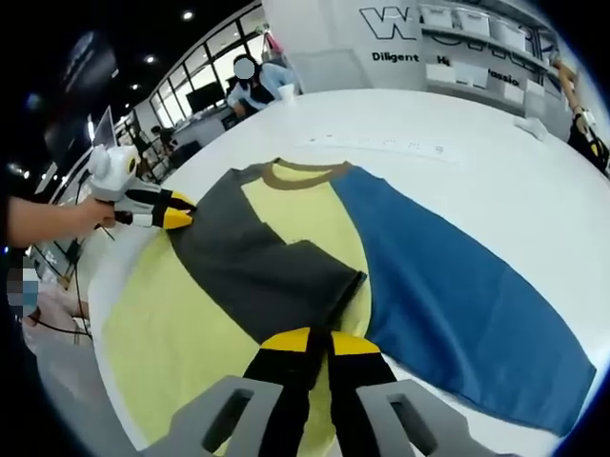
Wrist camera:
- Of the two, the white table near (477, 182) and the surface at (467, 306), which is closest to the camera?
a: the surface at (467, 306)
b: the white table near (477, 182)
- a: the surface at (467, 306)
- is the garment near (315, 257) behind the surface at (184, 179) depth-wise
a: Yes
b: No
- b: No
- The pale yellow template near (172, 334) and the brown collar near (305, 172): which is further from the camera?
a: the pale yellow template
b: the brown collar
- b: the brown collar
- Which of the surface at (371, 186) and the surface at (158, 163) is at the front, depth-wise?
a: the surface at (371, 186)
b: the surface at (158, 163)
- a: the surface at (371, 186)
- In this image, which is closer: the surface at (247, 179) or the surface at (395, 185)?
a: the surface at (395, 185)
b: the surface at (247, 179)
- a: the surface at (395, 185)
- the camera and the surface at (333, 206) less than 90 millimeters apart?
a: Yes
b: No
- b: No
